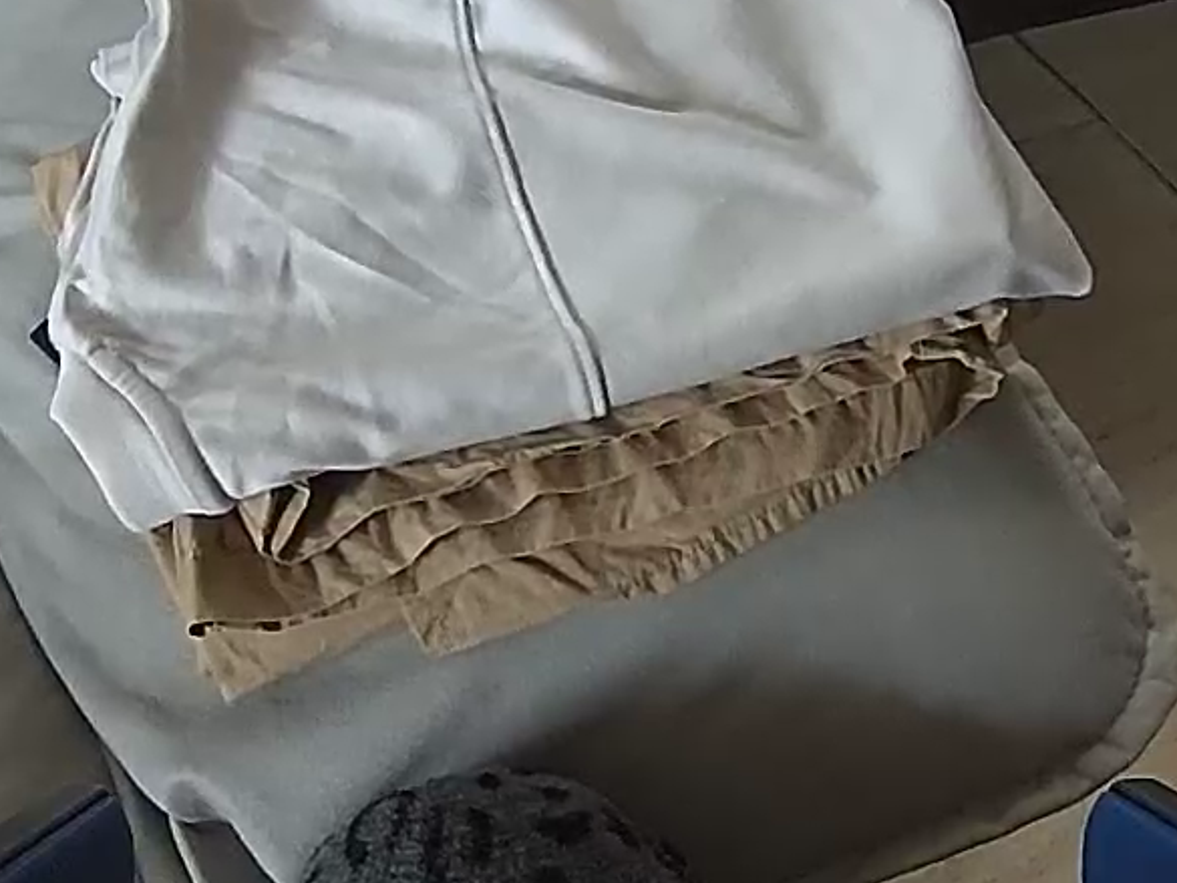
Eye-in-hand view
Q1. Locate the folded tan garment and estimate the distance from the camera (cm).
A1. 576,523, 38.3 centimeters

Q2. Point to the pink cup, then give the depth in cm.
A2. I can't answer that: there isn't a pink cup in the photo.

